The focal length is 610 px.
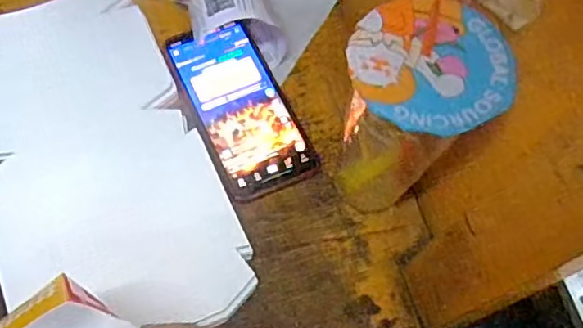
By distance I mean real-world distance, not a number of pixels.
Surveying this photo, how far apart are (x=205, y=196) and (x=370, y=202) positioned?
5.25 inches

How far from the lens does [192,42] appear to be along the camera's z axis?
54.3 centimetres

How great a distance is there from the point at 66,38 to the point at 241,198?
218 mm

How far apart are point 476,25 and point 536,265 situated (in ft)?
0.45

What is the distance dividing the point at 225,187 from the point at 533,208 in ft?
0.80

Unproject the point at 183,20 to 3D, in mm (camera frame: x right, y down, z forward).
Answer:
(-102, -135, 565)

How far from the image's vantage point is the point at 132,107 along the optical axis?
0.51m

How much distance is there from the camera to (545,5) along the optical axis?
0.33 metres

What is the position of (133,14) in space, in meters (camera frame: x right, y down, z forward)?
(-0.144, -0.137, 0.546)

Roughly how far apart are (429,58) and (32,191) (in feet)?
1.03

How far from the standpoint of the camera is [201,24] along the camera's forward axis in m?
0.52

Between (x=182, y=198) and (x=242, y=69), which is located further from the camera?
(x=242, y=69)

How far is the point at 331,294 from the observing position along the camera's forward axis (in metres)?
0.48

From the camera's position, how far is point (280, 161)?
19.94 inches

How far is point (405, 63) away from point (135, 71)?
26.2 centimetres

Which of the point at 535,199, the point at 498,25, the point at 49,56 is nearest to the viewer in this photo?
the point at 535,199

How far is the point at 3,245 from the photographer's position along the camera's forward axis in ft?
1.46

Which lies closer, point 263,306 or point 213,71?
point 263,306

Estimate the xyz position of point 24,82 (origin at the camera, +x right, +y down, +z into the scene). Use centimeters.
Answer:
(-23.2, -7.2, 50.9)

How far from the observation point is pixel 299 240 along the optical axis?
49.1 cm

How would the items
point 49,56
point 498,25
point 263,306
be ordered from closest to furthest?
point 498,25, point 263,306, point 49,56

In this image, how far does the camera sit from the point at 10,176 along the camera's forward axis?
47.1 centimetres

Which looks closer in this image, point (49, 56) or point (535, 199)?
point (535, 199)
